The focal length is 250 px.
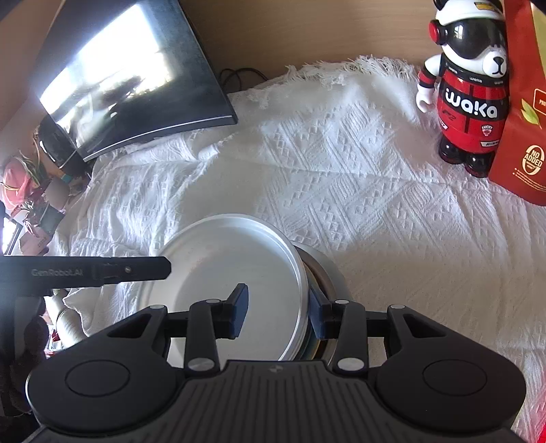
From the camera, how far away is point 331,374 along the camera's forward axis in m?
0.053

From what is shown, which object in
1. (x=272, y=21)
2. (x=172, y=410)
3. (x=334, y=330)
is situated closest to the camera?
(x=172, y=410)

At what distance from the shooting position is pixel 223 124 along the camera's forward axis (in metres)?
0.389

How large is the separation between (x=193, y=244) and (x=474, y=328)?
0.284 m

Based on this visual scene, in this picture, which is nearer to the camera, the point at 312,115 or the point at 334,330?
the point at 334,330

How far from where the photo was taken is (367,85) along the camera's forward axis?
1.060 feet

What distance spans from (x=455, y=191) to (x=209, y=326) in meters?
0.331

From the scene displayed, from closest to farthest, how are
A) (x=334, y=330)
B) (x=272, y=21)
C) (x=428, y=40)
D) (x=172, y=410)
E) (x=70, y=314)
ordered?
(x=172, y=410) → (x=334, y=330) → (x=428, y=40) → (x=272, y=21) → (x=70, y=314)

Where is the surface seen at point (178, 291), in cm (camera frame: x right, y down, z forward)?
(-7.2, 4.6, 17.3)

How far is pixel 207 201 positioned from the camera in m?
0.385

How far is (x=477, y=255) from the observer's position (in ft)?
0.733

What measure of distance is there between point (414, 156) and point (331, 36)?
22.4 centimetres

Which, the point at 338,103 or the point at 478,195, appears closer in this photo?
the point at 478,195

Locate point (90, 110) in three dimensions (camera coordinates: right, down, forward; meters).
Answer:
(-0.492, -0.313, 0.483)

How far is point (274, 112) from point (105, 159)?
0.636 meters

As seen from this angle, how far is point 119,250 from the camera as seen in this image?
439 millimetres

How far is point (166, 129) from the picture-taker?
455 mm

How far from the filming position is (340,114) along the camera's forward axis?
35.1cm

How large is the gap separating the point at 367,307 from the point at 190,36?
412 mm

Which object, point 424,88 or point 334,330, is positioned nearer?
point 334,330

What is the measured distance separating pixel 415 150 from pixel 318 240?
0.194 m

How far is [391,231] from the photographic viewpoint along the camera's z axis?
0.284 meters

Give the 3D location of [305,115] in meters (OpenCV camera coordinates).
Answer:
(0.047, -0.180, 0.378)
